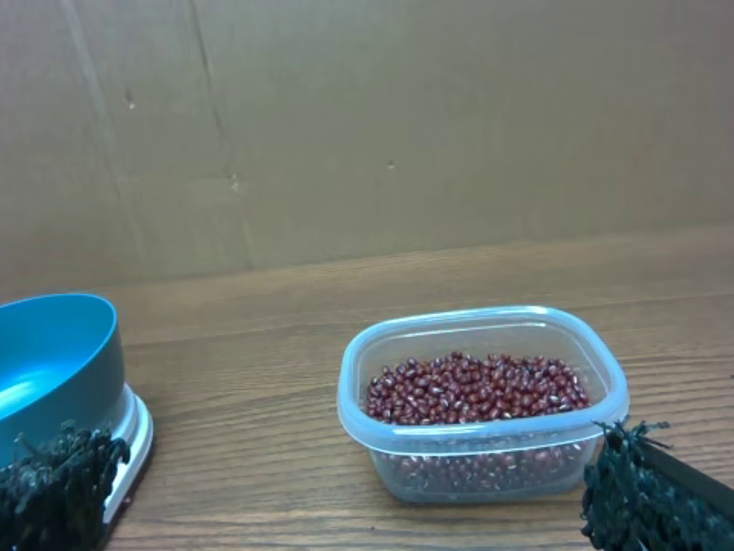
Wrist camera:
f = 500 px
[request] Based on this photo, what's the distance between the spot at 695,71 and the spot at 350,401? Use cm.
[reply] About 53.8 cm apart.
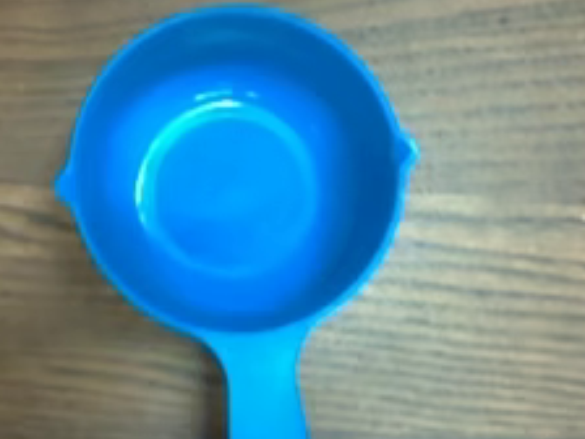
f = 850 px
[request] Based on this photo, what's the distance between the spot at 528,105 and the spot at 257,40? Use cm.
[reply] About 9.6 cm apart.
